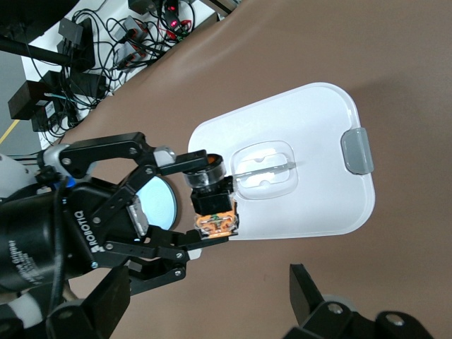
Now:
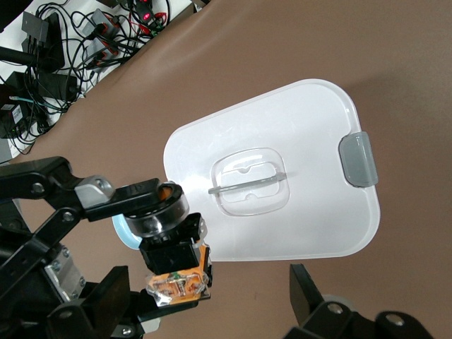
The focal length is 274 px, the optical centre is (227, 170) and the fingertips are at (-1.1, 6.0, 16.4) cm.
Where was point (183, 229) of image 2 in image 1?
[222, 185]
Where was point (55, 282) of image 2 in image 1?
[135, 217]
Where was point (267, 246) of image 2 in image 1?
[277, 225]
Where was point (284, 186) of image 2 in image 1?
[293, 174]
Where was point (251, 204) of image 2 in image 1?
[265, 189]
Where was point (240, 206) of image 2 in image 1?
[255, 191]
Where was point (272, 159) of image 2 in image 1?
[284, 151]
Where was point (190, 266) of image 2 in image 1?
[226, 209]
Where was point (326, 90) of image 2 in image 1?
[332, 92]
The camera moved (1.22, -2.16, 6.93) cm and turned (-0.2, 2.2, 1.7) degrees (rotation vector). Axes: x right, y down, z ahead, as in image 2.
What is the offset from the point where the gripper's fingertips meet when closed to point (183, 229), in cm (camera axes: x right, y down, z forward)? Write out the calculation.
Same point in image 1: (222, 185)
Lens distortion: small
Corrected for the turn = (222, 185) rotated by (0.2, -2.2, -1.7) degrees = (212, 184)
Parallax in y = 184 - 229 = -45 px
Pixels from centre = 184 - 170 = 14 px
Depth = (focal length * move down - pixels from centre * move ahead) / parallax = (274 * (-2.16) - 14 * 6.93) / (-45) = (-591.84 - 97.02) / (-45) = -688.86 / (-45) = 15.3 cm
Right of the camera = (x - centre x) * depth / focal length = (183 - 227) * 15.3 / 274 = -2.5 cm
Down from the camera = (y - centre y) * depth / focal length = (229 - 170) * 15.3 / 274 = 3.3 cm
From the fingertips = (right, down, depth) - fingertips = (-2.5, 3.3, 15.3) - (-1.1, 6.0, 16.4) = (-1.4, -2.7, -1.1) cm
Between the fingers? no
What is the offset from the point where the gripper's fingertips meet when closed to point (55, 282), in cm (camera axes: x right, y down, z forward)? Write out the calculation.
Same point in image 1: (135, 217)
Lens distortion: small
Corrected for the turn = (135, 217) rotated by (0.2, -2.2, -1.7) degrees = (125, 220)
Parallax in x = 125 - 55 = 70 px
Pixels from centre = 125 - 227 = -102 px
Depth = (focal length * move right - pixels from centre * move ahead) / parallax = (274 * 1.22 - (-102) * 6.93) / 70 = (334.28 - (-706.86)) / 70 = 1041.14 / 70 = 14.9 cm
Right of the camera ~ -9.5 cm
Down from the camera ~ 6.2 cm
From the fingertips = (right, down, depth) - fingertips = (-9.5, 6.2, 14.9) - (-1.1, 6.0, 16.4) = (-8.4, 0.2, -1.5) cm
Between the fingers? no
